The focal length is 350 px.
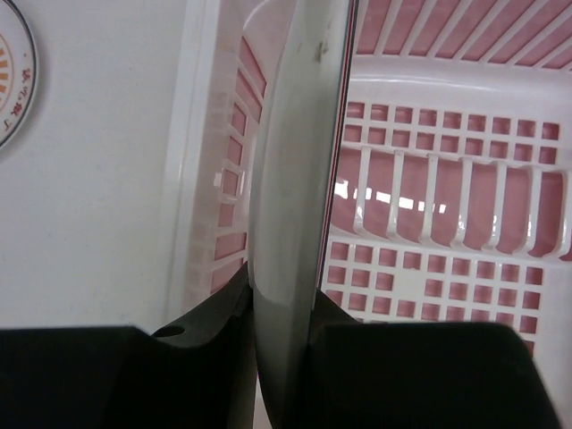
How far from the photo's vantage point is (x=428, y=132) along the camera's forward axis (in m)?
0.290

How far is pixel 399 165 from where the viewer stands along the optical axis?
0.957 feet

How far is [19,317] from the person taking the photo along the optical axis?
331 millimetres

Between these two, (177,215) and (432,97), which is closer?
(177,215)

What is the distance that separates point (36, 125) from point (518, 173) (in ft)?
1.415

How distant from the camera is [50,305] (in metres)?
0.329

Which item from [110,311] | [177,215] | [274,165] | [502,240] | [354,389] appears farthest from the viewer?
[110,311]

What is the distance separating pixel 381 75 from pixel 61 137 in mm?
295

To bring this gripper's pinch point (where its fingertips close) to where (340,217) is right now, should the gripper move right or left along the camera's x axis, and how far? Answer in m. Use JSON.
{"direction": "right", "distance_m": 0.049}

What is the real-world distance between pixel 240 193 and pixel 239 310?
0.501 feet

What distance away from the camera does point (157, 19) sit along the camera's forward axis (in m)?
0.323

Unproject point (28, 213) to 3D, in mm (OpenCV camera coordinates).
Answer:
(-246, -4, 330)

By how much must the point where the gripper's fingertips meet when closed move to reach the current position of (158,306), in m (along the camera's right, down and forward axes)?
(-0.056, 0.023, 0.019)

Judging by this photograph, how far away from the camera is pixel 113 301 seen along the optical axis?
325 millimetres

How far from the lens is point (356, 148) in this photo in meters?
0.294

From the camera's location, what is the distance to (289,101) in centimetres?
8.2

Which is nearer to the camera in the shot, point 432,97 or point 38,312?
point 432,97

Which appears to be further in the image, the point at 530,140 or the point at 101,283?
the point at 101,283

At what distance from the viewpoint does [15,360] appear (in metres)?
0.032

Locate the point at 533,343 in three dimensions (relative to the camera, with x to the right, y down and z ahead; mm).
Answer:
(198, 102, 281)

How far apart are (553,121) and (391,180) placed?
0.454 feet

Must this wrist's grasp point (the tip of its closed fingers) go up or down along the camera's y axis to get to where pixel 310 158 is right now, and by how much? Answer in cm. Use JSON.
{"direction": "up", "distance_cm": 3.2}

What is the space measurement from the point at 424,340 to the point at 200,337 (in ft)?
0.154

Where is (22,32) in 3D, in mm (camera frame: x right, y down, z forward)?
(-250, -174, 330)

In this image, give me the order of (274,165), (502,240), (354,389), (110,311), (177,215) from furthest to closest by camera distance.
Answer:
(110,311), (502,240), (177,215), (274,165), (354,389)

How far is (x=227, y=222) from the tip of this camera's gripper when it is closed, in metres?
0.076

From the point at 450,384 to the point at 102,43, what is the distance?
393mm
